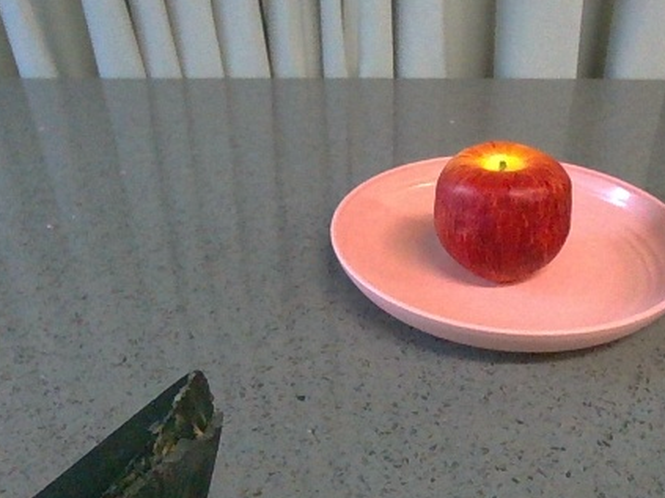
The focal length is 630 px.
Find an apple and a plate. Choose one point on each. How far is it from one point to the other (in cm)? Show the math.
Apple: pixel (505, 192), depth ≈ 29.8 cm
Plate: pixel (626, 263), depth ≈ 35.0 cm
Gap across the image ≈ 8.3 cm
Depth gap = 35.0 − 29.8 = 5.2 cm
Distance = √(gap across the image² + depth gap²) = √(8.3² + 5.2²) = 9.8 cm
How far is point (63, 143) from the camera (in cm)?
53.4
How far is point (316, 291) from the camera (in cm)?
33.7
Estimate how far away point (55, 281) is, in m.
0.345
